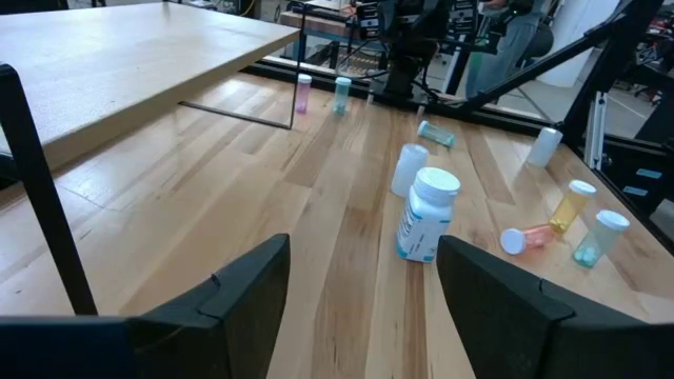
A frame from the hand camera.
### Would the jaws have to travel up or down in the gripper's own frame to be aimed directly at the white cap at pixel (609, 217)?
down

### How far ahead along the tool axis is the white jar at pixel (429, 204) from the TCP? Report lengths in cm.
18.3 cm

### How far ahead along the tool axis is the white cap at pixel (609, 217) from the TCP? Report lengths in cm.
22.1 cm

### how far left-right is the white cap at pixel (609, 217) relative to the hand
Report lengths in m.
0.265 m to the right

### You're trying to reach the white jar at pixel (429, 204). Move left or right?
right

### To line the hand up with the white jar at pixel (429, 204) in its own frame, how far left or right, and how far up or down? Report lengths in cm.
6.8 cm to the right; 5.7 cm down

